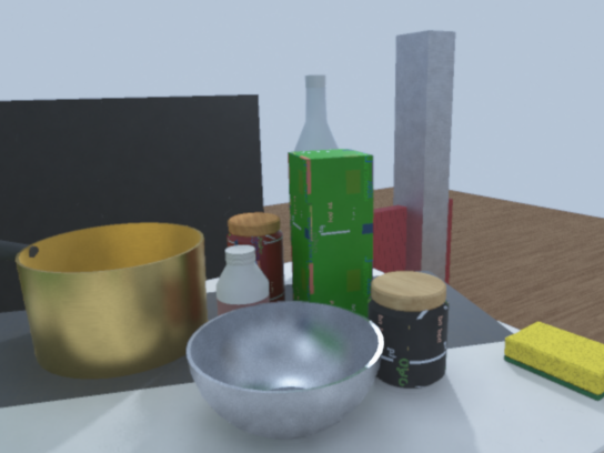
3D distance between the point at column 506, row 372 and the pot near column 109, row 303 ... 0.401m
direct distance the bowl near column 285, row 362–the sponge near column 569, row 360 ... 0.270m
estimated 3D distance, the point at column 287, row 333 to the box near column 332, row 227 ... 0.121m
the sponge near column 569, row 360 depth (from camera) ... 0.480m
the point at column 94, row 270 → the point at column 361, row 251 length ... 0.357m
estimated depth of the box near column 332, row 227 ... 0.547m
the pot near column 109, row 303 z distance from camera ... 0.506m
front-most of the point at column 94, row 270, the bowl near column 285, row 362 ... the bowl near column 285, row 362
